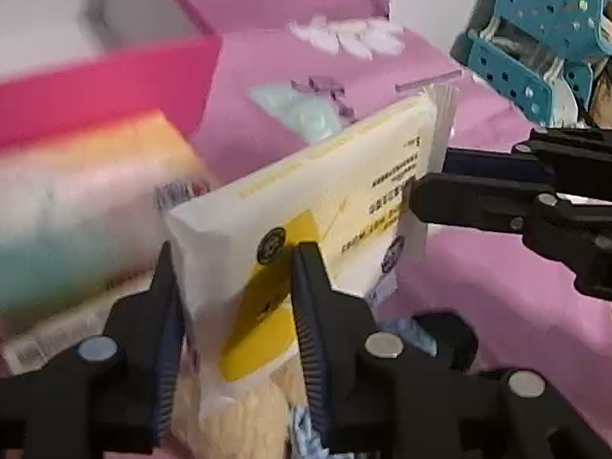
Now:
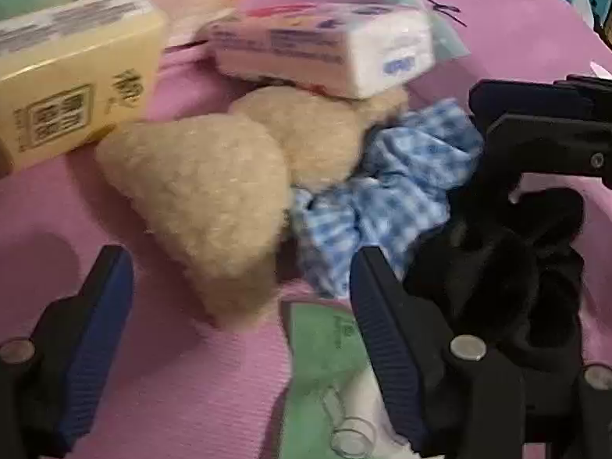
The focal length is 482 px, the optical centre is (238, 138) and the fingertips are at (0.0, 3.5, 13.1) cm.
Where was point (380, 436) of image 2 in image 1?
out of view
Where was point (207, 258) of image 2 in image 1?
out of view
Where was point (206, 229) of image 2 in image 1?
[234, 455]
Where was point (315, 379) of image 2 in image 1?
out of view
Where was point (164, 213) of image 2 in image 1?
[204, 448]
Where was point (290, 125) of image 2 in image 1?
[284, 367]
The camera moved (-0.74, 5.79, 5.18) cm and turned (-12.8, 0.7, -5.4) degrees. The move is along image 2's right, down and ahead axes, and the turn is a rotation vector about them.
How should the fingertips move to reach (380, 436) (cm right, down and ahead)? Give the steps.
In image 1: out of view, so can't triangulate
Depth by eye ≈ 12.2 cm
Right of the camera ≈ 4.3 cm
Down from the camera ≈ 9.2 cm
Offset = (right, down, depth) - fingertips = (4.3, 9.2, 12.2) - (0.0, 3.5, 13.1) = (4.3, 5.7, -0.9) cm
If I closed now, would that point be between the fingertips? no
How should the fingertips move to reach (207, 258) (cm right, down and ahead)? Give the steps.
In image 1: out of view, so can't triangulate
Depth by eye ≈ 13.0 cm
Right of the camera = (x - centre x) * depth / focal length = (207 - 238) * 13.0 / 482 = -0.8 cm
Down from the camera = (y - centre y) * depth / focal length = (258 - 138) * 13.0 / 482 = 3.2 cm
Offset = (right, down, depth) - fingertips = (-0.8, 3.2, 13.0) - (0.0, 3.5, 13.1) = (-0.8, -0.3, -0.1) cm
If I closed now, would that point be between the fingertips? yes
